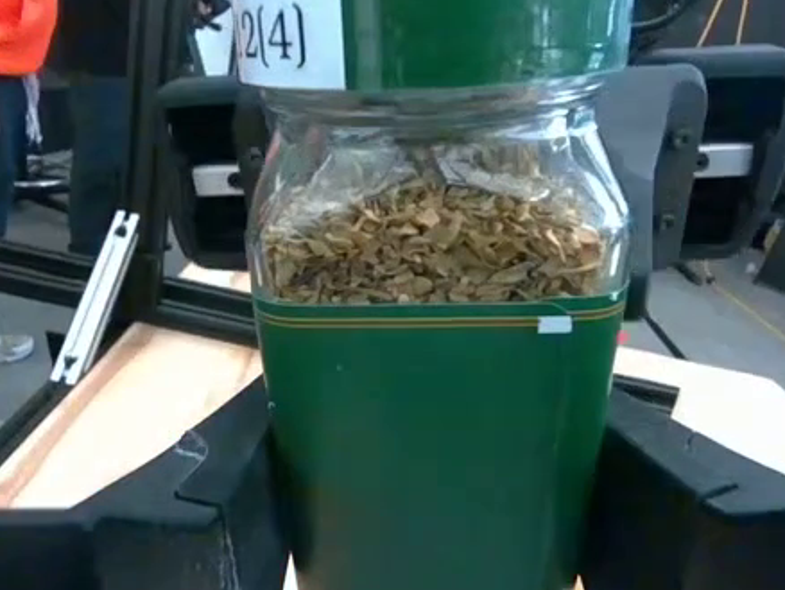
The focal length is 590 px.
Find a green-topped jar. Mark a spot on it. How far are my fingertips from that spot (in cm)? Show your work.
Where the fingertips would meet: at (434, 389), depth ≈ 10.9 cm
Green-topped jar: at (434, 312), depth ≈ 6.3 cm
Forward = object depth − fingertip depth = 6.3 − 10.9 = -4.6 cm
Right of the fingertips ≈ -0.4 cm
Down from the fingertips ≈ -1.6 cm
Total distance = √(forward² + right² + down²) = √((-4.6)² + (-0.4)² + (-1.6)²) = 4.9 cm
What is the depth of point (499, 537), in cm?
7.3
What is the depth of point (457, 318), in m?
0.06
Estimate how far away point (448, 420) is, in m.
0.07
